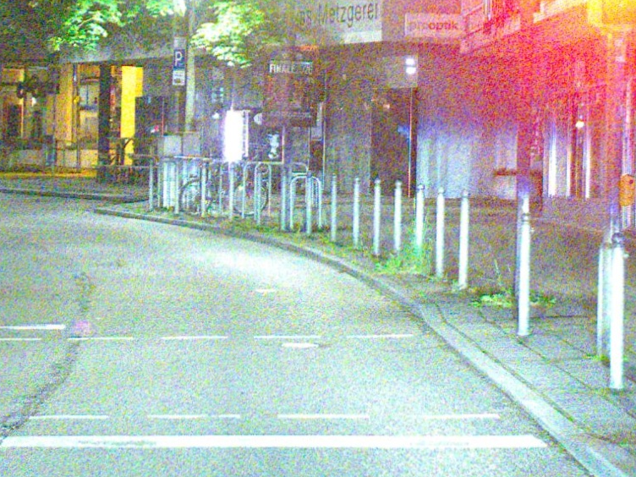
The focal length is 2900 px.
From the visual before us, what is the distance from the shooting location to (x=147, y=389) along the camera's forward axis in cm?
1774

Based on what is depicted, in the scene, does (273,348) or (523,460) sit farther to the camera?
(273,348)

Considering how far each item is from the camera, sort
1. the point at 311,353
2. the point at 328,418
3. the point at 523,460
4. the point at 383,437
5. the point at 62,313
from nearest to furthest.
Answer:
the point at 523,460 → the point at 383,437 → the point at 328,418 → the point at 311,353 → the point at 62,313

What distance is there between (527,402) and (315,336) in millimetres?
5595

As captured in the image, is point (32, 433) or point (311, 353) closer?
point (32, 433)

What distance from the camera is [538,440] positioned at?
1472 cm

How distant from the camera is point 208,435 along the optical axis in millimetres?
14822

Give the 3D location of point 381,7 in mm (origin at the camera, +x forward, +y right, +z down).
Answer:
(61513, 1344, -4877)

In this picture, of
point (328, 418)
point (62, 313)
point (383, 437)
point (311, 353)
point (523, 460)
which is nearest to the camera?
point (523, 460)

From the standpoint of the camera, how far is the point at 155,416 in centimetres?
1587

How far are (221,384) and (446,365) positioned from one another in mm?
2012

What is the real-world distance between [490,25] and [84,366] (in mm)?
33602

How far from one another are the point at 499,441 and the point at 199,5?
1814 inches

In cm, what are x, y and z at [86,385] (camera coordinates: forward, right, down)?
(1784, -142, 90)

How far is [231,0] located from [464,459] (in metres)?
49.5

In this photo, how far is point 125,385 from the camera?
58.7 ft

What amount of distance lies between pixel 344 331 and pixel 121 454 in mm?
8577

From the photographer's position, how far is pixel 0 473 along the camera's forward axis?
43.7 feet

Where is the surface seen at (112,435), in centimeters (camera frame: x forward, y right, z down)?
(1490, -106, 100)

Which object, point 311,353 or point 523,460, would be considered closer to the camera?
point 523,460

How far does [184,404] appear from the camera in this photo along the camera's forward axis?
16.6m

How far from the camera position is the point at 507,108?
2427 inches

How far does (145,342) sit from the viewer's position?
21.5 metres
